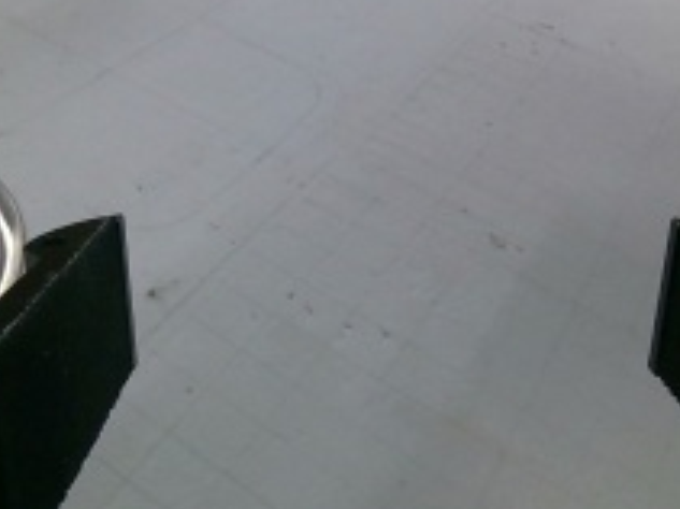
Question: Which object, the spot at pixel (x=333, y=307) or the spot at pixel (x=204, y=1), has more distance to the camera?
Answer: spot at pixel (x=204, y=1)

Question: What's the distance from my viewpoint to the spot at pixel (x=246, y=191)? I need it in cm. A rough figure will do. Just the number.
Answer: 31

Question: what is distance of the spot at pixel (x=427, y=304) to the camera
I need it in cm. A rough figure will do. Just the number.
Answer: 28

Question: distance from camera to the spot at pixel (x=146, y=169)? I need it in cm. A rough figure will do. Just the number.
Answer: 31

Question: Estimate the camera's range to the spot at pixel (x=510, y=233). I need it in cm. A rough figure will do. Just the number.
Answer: 31

